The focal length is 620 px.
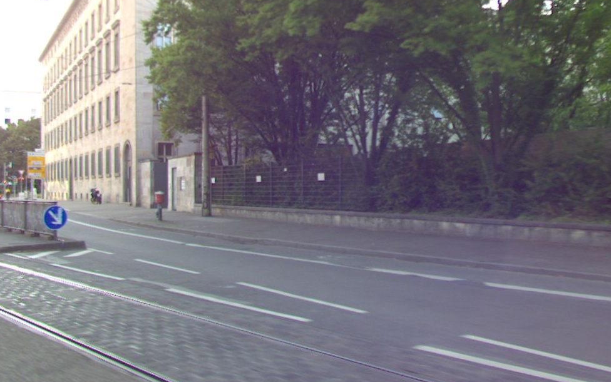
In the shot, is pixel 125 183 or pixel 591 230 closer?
pixel 591 230

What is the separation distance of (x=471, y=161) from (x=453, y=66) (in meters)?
6.22

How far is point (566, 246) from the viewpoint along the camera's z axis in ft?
47.1

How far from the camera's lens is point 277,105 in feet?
88.1

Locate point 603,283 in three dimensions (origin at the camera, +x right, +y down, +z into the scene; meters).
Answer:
(5.07, 1.53, 10.48)

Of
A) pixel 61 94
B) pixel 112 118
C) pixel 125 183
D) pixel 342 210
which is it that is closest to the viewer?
pixel 342 210

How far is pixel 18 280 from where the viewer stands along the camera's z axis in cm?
1039

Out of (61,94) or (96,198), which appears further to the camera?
(61,94)

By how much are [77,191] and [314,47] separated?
5356 cm

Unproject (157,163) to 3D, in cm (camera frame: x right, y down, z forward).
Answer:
(-1038, -187, 4418)

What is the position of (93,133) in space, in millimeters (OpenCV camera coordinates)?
(-18972, -4985, 56550)

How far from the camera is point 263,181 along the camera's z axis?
2769cm

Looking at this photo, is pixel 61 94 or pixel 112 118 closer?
pixel 112 118

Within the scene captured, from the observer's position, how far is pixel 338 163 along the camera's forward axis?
2273 cm

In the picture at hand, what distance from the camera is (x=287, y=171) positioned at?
2559 centimetres

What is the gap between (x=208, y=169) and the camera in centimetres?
2937

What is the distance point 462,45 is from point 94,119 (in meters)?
48.3

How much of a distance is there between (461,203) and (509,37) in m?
4.90

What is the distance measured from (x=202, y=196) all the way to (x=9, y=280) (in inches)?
892

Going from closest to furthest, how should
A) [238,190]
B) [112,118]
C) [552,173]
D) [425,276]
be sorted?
[425,276]
[552,173]
[238,190]
[112,118]

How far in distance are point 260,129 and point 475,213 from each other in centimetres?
1023

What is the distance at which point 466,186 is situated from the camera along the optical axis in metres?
18.5

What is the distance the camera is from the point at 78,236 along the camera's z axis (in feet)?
75.3
